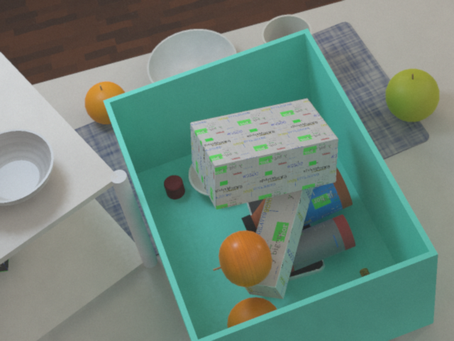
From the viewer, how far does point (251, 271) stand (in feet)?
3.979

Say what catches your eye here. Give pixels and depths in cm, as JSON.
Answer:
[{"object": "cylinder", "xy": [174, 187], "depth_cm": 144.7}]

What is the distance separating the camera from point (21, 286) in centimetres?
140.7

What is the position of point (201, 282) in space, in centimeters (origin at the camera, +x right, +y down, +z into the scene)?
(-3.4, 15.3, 137.7)

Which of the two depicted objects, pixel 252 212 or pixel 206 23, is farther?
pixel 206 23

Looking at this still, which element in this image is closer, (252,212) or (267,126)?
(267,126)

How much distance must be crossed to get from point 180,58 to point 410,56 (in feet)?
1.197

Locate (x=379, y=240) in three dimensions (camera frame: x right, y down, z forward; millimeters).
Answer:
(209, 96, 1379)

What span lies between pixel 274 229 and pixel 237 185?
9.1cm

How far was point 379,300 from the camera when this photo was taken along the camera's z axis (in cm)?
120.2

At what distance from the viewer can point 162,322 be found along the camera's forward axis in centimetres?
135.5

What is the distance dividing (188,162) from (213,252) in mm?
165

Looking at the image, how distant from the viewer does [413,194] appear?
4.667 ft

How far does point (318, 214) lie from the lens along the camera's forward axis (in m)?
1.362

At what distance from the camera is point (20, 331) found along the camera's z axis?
136.5 cm

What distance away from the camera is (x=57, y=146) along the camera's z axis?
4.242 feet

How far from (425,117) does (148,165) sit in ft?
1.351

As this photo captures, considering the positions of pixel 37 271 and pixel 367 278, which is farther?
pixel 37 271
